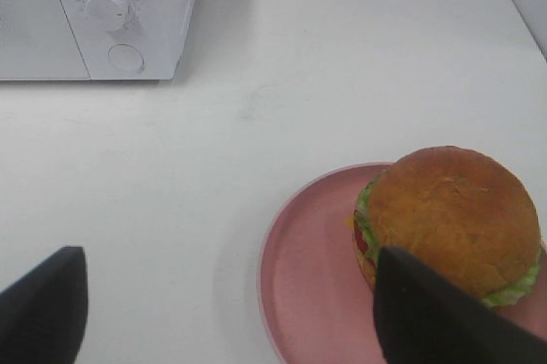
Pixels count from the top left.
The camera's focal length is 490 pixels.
The pink plate at 311,280: how far in front of the fingers, along the direction the hand points?
Answer: 211 mm
The burger at 449,219: how far in front of the fingers, along the direction the hand points?
Answer: 152 mm
sideways offset the burger at 449,219 vs gripper
Answer: Right by 130 mm
Give the two-axis move, ignoring depth, that centers the gripper on the pink plate at 311,280.
Answer: Right by 64 mm, down by 152 mm
